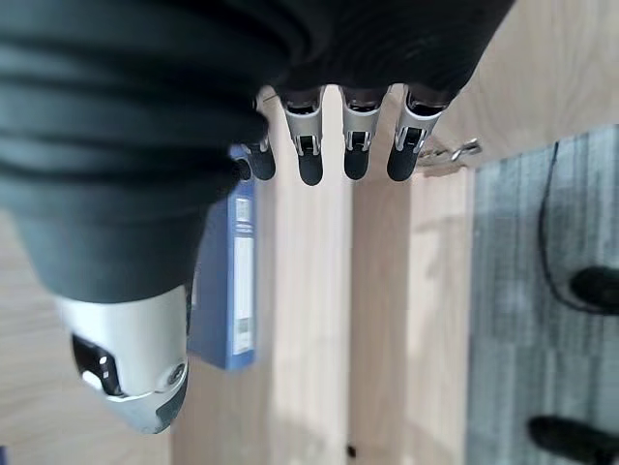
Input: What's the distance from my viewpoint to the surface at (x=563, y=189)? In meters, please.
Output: 0.541m.
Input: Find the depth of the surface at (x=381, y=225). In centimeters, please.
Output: 69.7cm.
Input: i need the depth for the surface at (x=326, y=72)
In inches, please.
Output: 3.0in.
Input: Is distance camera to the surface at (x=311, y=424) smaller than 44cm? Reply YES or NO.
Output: YES.
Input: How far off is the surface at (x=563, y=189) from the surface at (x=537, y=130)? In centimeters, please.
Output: 16.5cm.
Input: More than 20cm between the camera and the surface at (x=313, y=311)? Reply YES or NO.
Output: YES.
